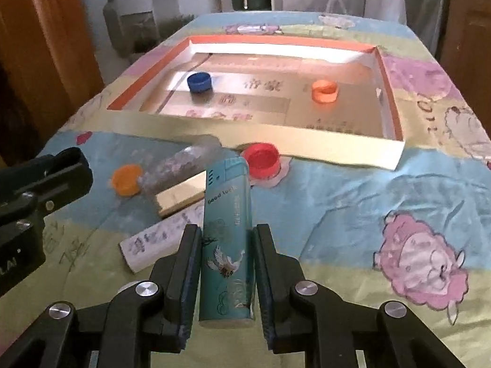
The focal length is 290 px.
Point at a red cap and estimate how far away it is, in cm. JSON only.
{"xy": [263, 160], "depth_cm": 24.3}
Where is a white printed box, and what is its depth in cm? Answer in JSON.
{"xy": [152, 243], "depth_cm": 19.3}
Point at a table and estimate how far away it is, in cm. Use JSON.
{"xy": [399, 212], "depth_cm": 19.5}
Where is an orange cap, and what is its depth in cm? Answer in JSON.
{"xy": [126, 179], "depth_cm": 24.4}
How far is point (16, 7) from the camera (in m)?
0.245
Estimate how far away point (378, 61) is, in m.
0.344
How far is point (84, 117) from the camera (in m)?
0.350
